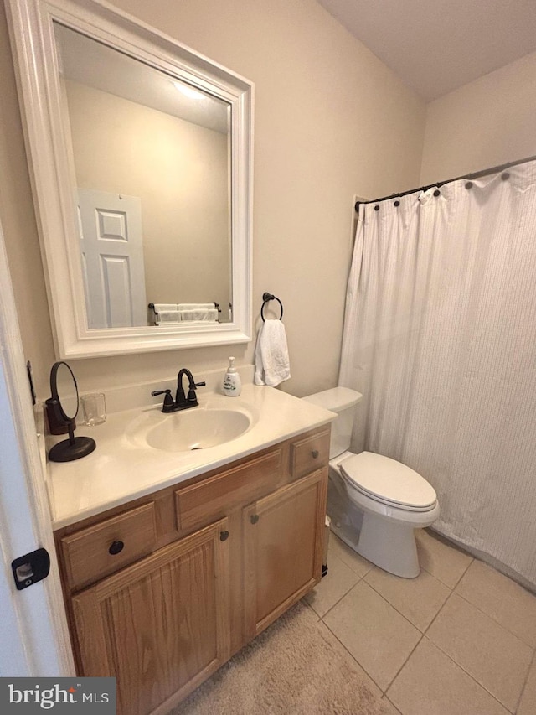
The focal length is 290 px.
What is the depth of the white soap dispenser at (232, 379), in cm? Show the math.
Edges: (233, 357), (227, 396)
Physical span ≈ 17.3 cm
Apparent span = √((233 - 227)² + (396 - 357)²) = 39 px
Depth = focal length · physical span / apparent span = 290 · 17.3 / 39 = 128.6 cm
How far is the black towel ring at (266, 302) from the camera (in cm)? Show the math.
Edges: (264, 292), (264, 320)
Physical span ≈ 13.8 cm
Apparent span = 320 - 292 = 28 px
Depth = focal length · physical span / apparent span = 290 · 13.8 / 28 = 142.9 cm
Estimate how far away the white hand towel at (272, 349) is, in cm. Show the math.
Edges: (273, 318), (271, 387)
Physical span ≈ 33.9 cm
Apparent span = √((273 - 271)² + (387 - 318)²) = 69 px
Depth = focal length · physical span / apparent span = 290 · 33.9 / 69 = 142.5 cm
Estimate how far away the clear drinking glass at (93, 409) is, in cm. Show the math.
Edges: (93, 392), (93, 426)
Physical span ≈ 11.5 cm
Apparent span = 426 - 392 = 34 px
Depth = focal length · physical span / apparent span = 290 · 11.5 / 34 = 98.1 cm
